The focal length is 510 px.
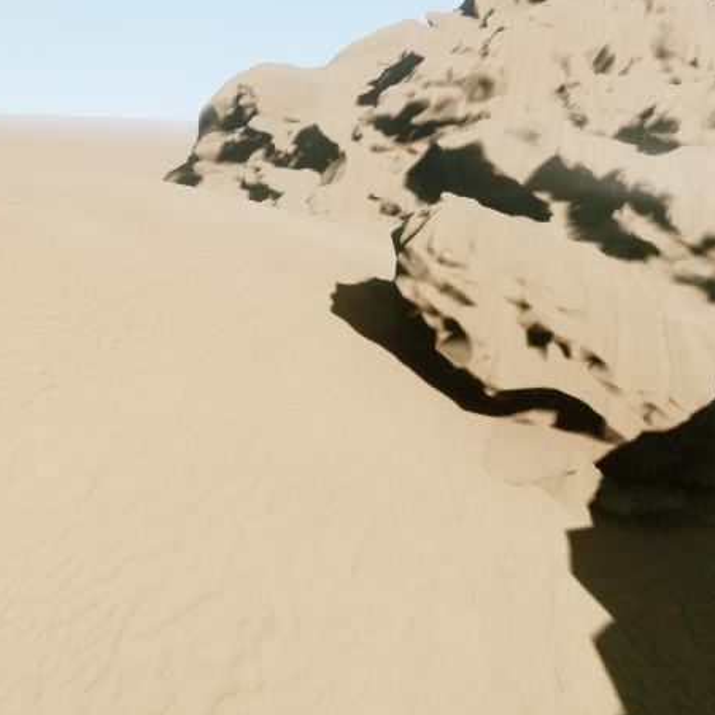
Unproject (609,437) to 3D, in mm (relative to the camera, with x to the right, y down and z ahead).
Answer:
(6035, 1974, 12879)

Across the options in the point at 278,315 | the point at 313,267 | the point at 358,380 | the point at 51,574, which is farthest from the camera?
the point at 313,267

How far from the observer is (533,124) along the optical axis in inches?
1666

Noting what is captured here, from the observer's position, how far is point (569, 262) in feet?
47.3

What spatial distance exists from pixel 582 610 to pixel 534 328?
6.87 metres

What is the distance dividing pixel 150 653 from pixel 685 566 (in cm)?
1053

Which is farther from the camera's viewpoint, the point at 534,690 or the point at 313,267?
the point at 313,267

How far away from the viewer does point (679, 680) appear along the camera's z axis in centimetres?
811

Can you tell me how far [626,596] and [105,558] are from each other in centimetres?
882

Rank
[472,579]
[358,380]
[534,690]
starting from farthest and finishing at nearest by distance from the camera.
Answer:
1. [358,380]
2. [472,579]
3. [534,690]

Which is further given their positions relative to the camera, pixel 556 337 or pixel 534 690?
pixel 556 337

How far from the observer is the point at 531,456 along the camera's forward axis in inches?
467

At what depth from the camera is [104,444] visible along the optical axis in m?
7.93

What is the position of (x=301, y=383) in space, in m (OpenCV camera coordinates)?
(-1.33, 0.61, 11.53)

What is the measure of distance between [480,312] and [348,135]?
46.9m

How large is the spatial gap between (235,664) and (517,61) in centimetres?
5297

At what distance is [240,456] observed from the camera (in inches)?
345

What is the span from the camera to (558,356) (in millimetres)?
13048

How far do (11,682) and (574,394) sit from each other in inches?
473

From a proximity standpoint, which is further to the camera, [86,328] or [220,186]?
[220,186]

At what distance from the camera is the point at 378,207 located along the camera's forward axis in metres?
49.5

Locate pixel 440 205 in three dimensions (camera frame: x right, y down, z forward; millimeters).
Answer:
(2423, -4528, 15732)

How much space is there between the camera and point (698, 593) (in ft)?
33.5
